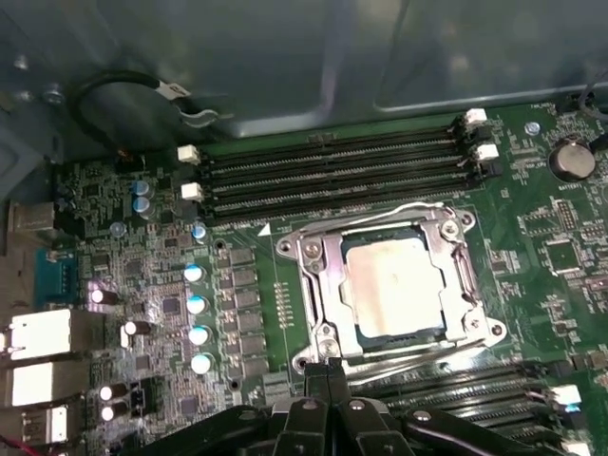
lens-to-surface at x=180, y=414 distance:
16.7 centimetres
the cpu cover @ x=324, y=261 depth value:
18.2 centimetres
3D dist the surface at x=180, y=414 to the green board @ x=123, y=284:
6.7 centimetres
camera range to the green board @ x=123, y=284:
18.2 centimetres
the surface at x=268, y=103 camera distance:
18.5 centimetres
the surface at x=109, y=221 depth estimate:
19.0 centimetres
